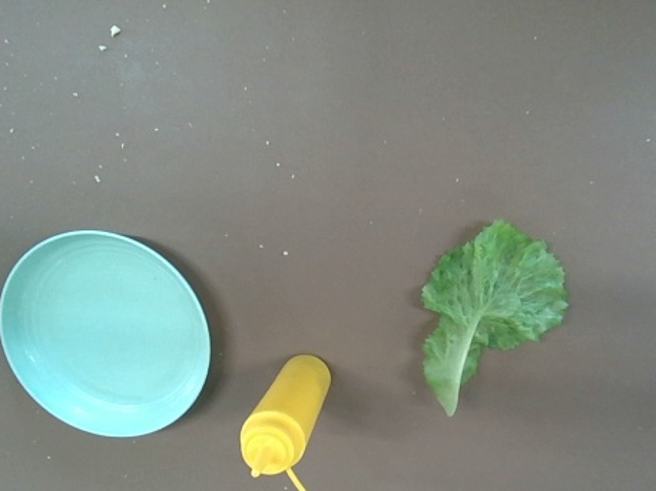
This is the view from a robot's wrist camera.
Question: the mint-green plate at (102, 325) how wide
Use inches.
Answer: 7.8

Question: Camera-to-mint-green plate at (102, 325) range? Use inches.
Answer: 20.6

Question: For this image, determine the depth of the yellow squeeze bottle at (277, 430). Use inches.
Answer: 15.1

